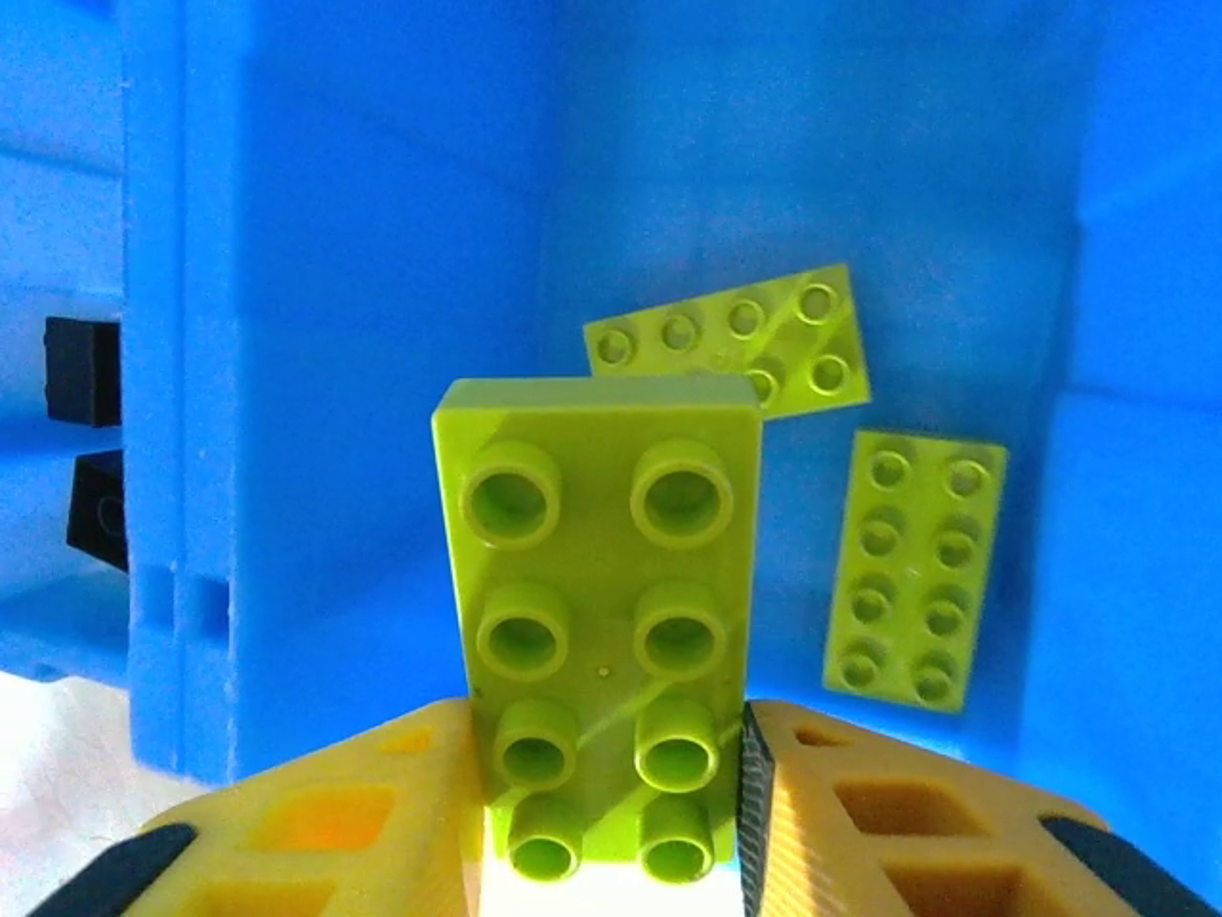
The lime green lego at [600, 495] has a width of 3.0 cm.
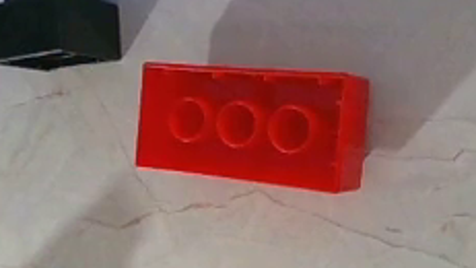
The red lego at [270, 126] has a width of 3.0 cm.
